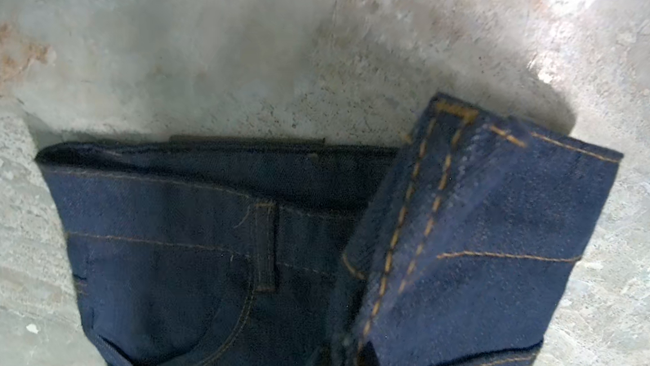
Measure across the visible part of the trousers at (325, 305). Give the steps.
Physical span ≈ 25.7 cm
Edge pixels: (86, 336), (568, 274)
Span in pixels = √((568 - 86)² + (336 - 274)²) = 486 px
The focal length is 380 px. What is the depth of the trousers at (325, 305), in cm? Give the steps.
Distance = focal length × physical span / span in pixels = 380 × 25.7 / 486 = 20.1 cm
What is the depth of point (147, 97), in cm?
15.6
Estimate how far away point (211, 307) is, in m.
0.203
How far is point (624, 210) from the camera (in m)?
0.181
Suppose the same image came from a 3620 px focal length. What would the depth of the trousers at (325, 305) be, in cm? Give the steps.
Distance = focal length × physical span / span in pixels = 3620 × 25.7 / 486 = 191.4 cm
